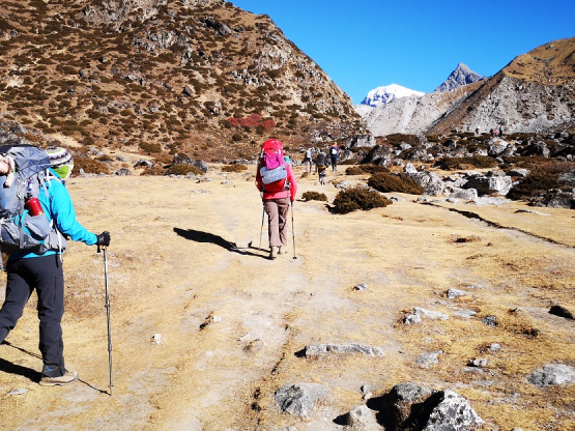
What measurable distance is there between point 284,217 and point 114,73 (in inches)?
1992

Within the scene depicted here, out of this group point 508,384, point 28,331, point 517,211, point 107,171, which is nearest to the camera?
point 508,384

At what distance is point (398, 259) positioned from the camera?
9454 millimetres

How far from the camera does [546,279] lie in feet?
24.9

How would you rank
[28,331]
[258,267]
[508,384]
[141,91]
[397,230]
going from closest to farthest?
[508,384] < [28,331] < [258,267] < [397,230] < [141,91]

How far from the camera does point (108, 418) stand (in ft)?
13.5

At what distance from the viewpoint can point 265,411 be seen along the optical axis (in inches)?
160

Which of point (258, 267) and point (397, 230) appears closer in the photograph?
point (258, 267)

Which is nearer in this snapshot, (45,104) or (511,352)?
(511,352)

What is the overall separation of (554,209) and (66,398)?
16.0 metres

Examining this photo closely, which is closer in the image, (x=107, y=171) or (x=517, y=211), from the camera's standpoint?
(x=517, y=211)

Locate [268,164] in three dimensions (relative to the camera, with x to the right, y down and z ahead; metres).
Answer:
(-0.40, -1.12, 9.24)

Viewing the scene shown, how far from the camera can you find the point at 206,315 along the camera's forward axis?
21.7 ft

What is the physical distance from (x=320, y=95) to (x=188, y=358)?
6025cm

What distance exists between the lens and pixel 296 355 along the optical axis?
17.1ft

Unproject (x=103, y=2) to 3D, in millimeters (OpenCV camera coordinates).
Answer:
(-27892, -32238, 63287)

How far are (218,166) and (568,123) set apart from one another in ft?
234

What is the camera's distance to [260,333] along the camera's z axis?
19.6 feet

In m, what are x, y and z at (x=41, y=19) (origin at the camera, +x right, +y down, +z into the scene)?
(-34.19, -27.38, 58.45)

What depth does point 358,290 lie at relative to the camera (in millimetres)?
7448

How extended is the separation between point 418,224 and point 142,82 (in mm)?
47668

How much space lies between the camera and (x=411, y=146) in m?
36.7

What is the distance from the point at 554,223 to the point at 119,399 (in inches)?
500
